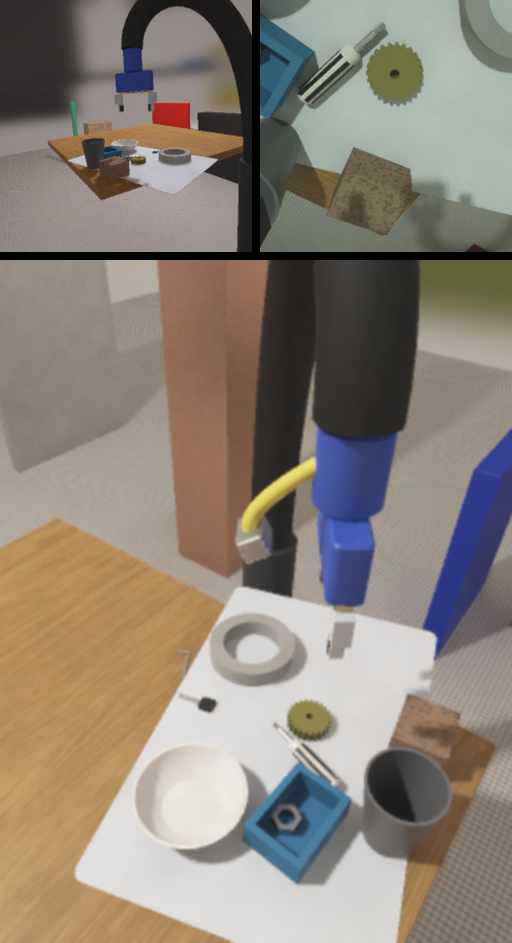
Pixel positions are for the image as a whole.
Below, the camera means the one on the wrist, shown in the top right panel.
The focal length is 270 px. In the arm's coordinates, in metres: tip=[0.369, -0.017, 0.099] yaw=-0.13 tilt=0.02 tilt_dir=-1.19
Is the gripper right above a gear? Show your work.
Gear: pixel (392, 81)
Where the gripper would land: (396, 80)
Gap right in the picture ~ -0.004 m
Gap up in the picture ~ -0.001 m
Picture right, in the arm's axes = (cos(yaw), sin(yaw)) = (cos(-0.13), sin(-0.13)) = (0.992, -0.130)
Picture up, in the arm's axes = (-sin(yaw), cos(yaw)) = (0.130, 0.992)
Move = gap right * picture right + gap up * picture up = -0.004 * (0.992, -0.130) + (-0.001) * (0.130, 0.992) = (-0.004, 0.000) m
Target = tip + move = (0.369, -0.017) + (-0.004, 0.000) = (0.365, -0.017) m
Distance to move = sqrt((-0.004)**2 + 0.000**2) = 0.004 m
Lined up (within 0.02 m)? 0.004 < 0.02, so yes
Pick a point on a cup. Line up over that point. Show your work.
Cup: pixel (264, 158)
Where the gripper would land: (396, 80)
Gap right in the picture ~ -0.103 m
Gap up in the picture ~ -0.045 m
Picture right, in the arm's axes = (cos(yaw), sin(yaw)) = (cos(-0.13), sin(-0.13)) = (0.992, -0.130)
Picture up, in the arm's axes = (-sin(yaw), cos(yaw)) = (0.130, 0.992)
Move = gap right * picture right + gap up * picture up = -0.103 * (0.992, -0.130) + (-0.045) * (0.130, 0.992) = (-0.108, -0.031) m
Target = tip + move = (0.369, -0.017) + (-0.108, -0.031) = (0.261, -0.048) m
Distance to move = sqrt((-0.108)**2 + (-0.031)**2) = 0.112 m
Lined up already (within 0.02 m)? 0.112 >= 0.02, so no
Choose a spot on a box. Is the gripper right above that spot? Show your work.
Box: pixel (370, 192)
Where the gripper would land: (396, 80)
Gap right in the picture ~ -0.026 m
Gap up in the picture ~ -0.102 m
Picture right, in the arm's axes = (cos(yaw), sin(yaw)) = (cos(-0.13), sin(-0.13)) = (0.992, -0.130)
Picture up, in the arm's axes = (-sin(yaw), cos(yaw)) = (0.130, 0.992)
Move = gap right * picture right + gap up * picture up = -0.026 * (0.992, -0.130) + (-0.102) * (0.130, 0.992) = (-0.039, -0.098) m
Target = tip + move = (0.369, -0.017) + (-0.039, -0.098) = (0.330, -0.115) m
Distance to move = sqrt((-0.039)**2 + (-0.098)**2) = 0.105 m
Lined up (within 0.02 m)? 0.105 >= 0.02, so no
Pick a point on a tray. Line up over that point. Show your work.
Tray: pixel (266, 64)
Where the gripper would land: (396, 80)
Gap right in the picture ~ -0.120 m
Gap up in the picture ~ 0.013 m
Picture right, in the arm's axes = (cos(yaw), sin(yaw)) = (cos(-0.13), sin(-0.13)) = (0.992, -0.130)
Picture up, in the arm's axes = (-sin(yaw), cos(yaw)) = (0.130, 0.992)
Move = gap right * picture right + gap up * picture up = -0.120 * (0.992, -0.130) + 0.013 * (0.130, 0.992) = (-0.117, 0.028) m
Target = tip + move = (0.369, -0.017) + (-0.117, 0.028) = (0.252, 0.011) m
Distance to move = sqrt((-0.117)**2 + 0.028**2) = 0.120 m
Lined up already (within 0.02 m)? 0.120 >= 0.02, so no
